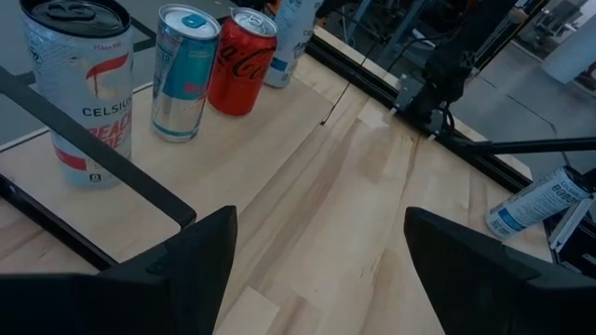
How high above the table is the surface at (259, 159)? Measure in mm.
It's 47 mm up.
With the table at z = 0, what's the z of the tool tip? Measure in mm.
I'd estimate 240 mm.
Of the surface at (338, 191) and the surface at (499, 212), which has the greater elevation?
It's the surface at (499, 212).
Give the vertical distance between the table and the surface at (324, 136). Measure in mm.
It's 0 mm up.
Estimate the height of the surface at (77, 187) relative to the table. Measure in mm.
Its height is 49 mm.
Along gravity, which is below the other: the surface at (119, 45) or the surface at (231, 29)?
The surface at (231, 29) is lower.
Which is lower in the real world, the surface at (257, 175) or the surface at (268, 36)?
The surface at (257, 175) is lower.
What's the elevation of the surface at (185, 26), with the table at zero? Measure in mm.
Its height is 182 mm.
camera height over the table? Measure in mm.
It's 323 mm up.
